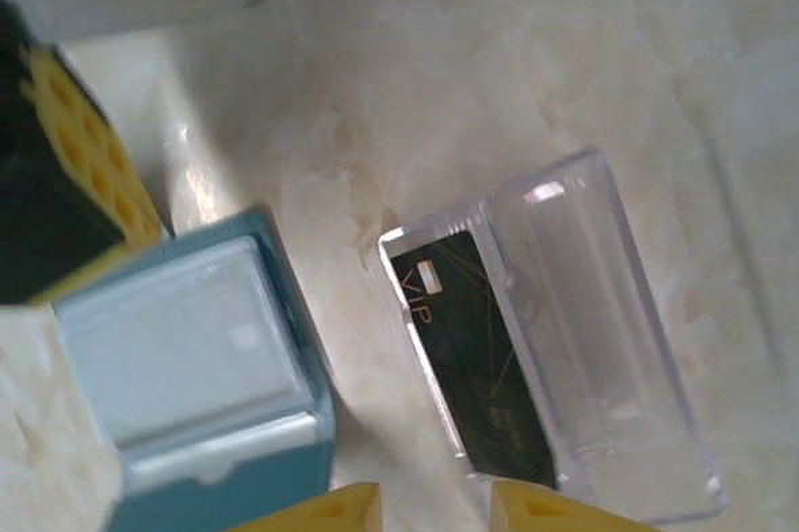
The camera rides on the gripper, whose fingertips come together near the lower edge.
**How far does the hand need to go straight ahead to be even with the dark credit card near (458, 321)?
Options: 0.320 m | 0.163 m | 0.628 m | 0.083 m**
0.083 m

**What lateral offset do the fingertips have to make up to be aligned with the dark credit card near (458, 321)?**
0.008 m to the right

